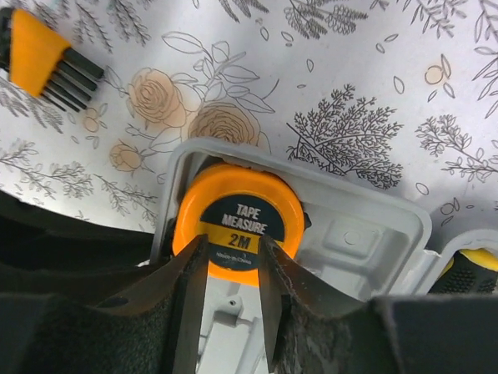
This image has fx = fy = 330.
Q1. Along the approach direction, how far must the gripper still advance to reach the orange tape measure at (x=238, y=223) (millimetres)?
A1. 5 mm

